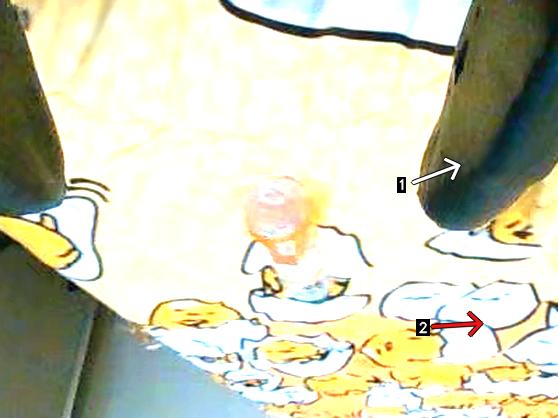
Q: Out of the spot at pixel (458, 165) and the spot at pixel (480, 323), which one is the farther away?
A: the spot at pixel (480, 323)
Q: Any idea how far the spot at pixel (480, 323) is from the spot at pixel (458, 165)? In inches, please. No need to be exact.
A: ~25 inches
